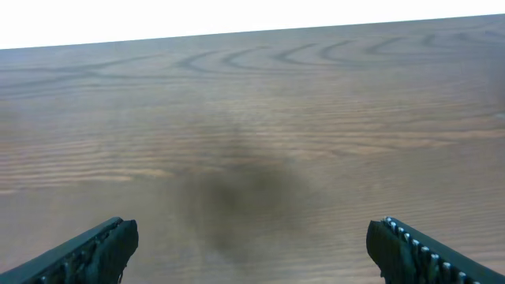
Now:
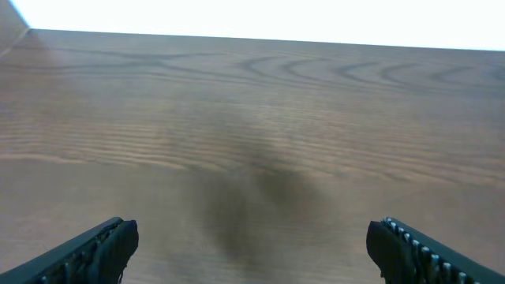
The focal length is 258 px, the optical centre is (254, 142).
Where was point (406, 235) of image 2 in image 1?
on the gripper
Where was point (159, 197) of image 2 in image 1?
[104, 214]
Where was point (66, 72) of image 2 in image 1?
out of view
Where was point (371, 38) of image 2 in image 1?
[307, 20]
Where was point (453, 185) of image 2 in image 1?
[394, 152]
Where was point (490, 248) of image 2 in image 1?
[430, 204]
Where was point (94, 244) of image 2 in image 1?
on the gripper
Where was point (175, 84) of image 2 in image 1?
[111, 93]
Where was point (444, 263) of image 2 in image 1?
on the gripper
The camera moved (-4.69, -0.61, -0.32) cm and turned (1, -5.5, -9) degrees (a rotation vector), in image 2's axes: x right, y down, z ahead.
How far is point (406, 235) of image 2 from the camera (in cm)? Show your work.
Match in image 1: it moves with the camera, so can't triangulate
Depth by eye: about 7.7 cm
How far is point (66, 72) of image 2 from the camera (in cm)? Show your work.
Match in image 1: out of view, so can't triangulate
Depth by eye: about 51.2 cm
